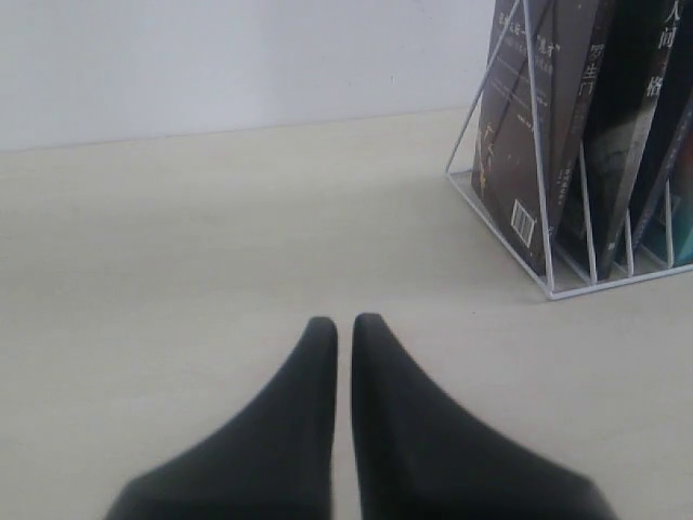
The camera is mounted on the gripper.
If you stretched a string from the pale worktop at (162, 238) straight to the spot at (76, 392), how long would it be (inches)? 6.7 inches
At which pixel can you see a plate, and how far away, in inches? Plate not visible
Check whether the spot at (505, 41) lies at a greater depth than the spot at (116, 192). No
